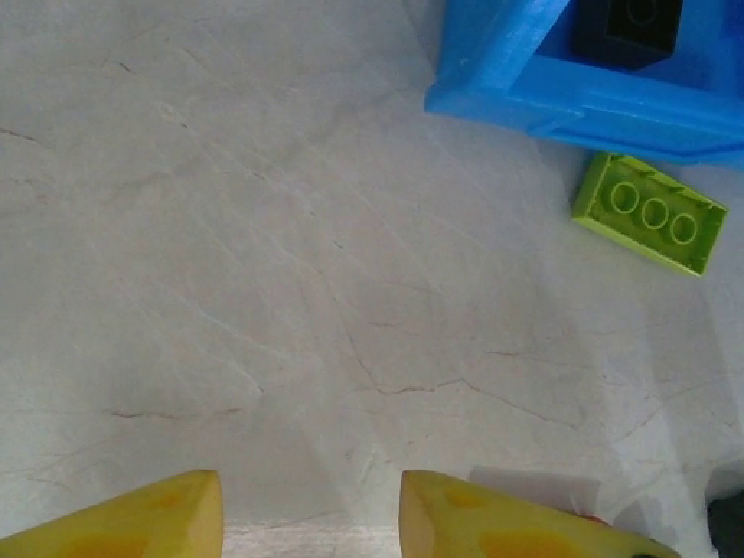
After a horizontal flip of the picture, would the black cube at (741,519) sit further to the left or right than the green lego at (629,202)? left
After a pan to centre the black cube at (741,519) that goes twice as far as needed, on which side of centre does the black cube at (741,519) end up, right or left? left
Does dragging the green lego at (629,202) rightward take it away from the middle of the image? yes
